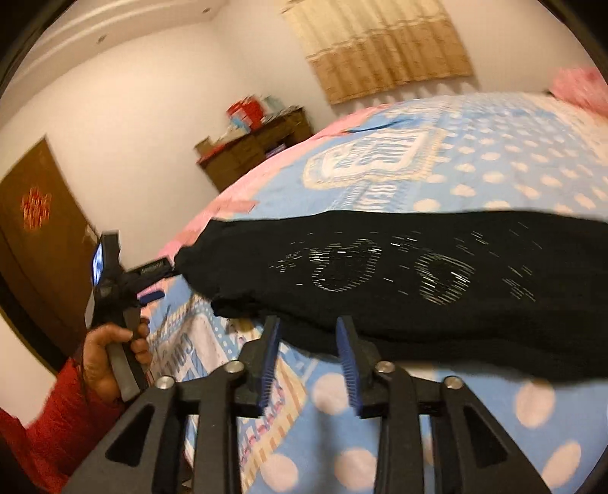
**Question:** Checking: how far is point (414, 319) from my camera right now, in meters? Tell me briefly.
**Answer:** Maybe 0.135 m.

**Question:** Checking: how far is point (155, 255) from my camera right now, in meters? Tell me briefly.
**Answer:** Maybe 1.857 m.

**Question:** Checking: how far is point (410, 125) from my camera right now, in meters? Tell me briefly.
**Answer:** Maybe 0.520 m.

